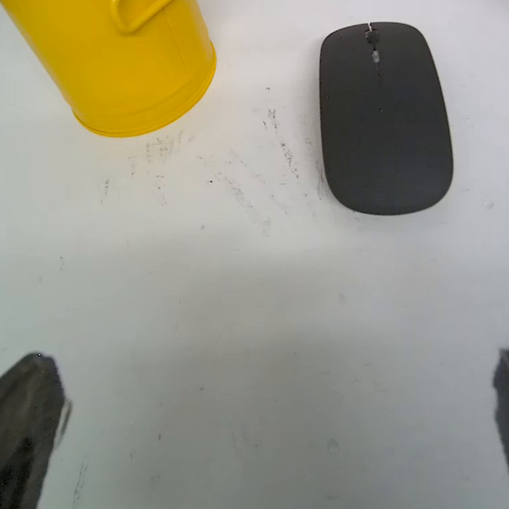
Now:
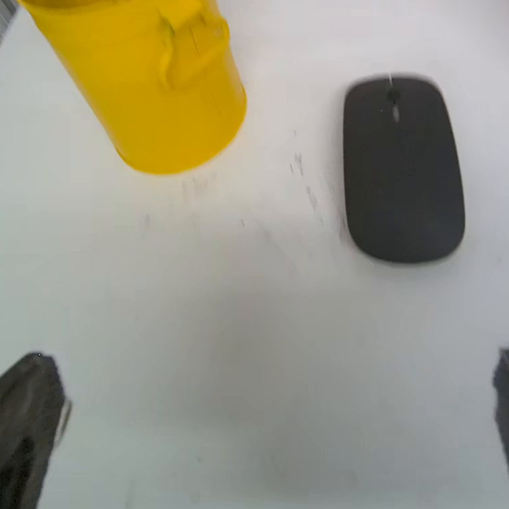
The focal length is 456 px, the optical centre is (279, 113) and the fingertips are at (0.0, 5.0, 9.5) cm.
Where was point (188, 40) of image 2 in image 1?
out of view
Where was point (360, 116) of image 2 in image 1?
[337, 64]
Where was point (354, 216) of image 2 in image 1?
[332, 168]
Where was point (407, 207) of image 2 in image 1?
[390, 155]
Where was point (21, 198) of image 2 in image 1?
out of view
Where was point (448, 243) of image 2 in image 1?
[436, 191]
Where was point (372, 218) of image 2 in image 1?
[352, 168]
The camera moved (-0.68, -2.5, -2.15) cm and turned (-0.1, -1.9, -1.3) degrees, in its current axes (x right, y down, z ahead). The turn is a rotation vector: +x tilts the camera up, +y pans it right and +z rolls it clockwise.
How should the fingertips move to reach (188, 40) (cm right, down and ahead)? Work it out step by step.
In image 1: out of view, so can't triangulate
Depth by eye ≈ 22.2 cm
Right of the camera ≈ -4.4 cm
Down from the camera ≈ -3.3 cm
From the fingertips = (right, down, depth) - fingertips = (-4.4, -3.3, 22.2) - (0.0, 5.0, 9.5) = (-4.4, -8.3, 12.7) cm
Is that point where the fingertips would close? no
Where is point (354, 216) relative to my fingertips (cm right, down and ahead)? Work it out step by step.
In image 1: (332, 168)
Lens distortion: small
Without the rotation = (332, 168) rotated by (0.1, 1.9, 1.3) degrees = (346, 169)
Parallax in y = 169 - 216 = -47 px
Pixels from centre = 169 - 113 = 56 px
Depth = (focal length × move down - pixels from centre × move ahead) / parallax = (456 × (-2.5) - 56 × (-2.15)) / (-47) = (-1140 - (-120.4)) / (-47) = -1019.6 / (-47) = 21.7 cm
Right of the camera ≈ 3.6 cm
Down from the camera ≈ 4.6 cm
From the fingertips = (right, down, depth) - fingertips = (3.6, 4.6, 21.7) - (0.0, 5.0, 9.5) = (3.6, -0.4, 12.2) cm
Is that point where the fingertips would close? no
